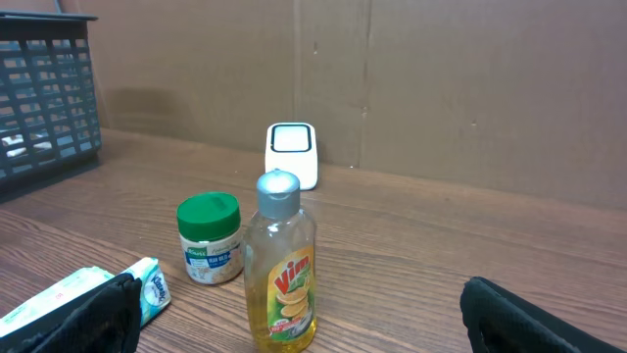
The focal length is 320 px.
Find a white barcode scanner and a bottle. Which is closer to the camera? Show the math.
White barcode scanner: pixel (290, 141), depth: about 57.4 cm
Bottle: pixel (279, 236), depth: about 22.8 cm
Compare the depths: 22.8 < 57.4
Answer: bottle
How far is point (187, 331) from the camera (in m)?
0.298
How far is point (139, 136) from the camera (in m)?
0.852
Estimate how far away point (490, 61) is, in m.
0.494
